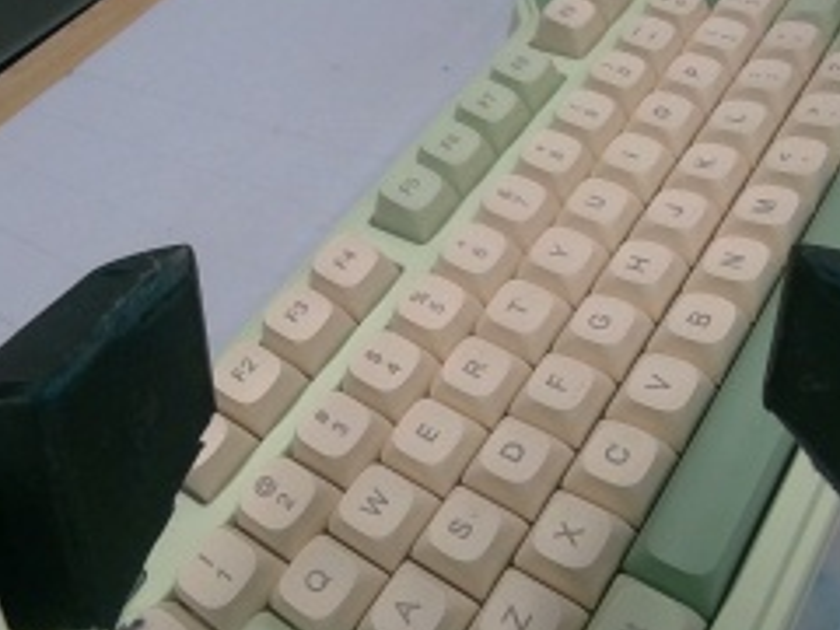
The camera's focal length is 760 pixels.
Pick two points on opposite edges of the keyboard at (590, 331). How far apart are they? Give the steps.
True size: about 13.4 cm
Endpoints: (386, 175), (834, 517)
Size in the image = sqrt((834 - 386)^2 + (517 - 175)^2) = 564 px
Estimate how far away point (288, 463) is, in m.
0.163
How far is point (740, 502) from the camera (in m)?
0.142
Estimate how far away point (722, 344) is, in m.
0.163
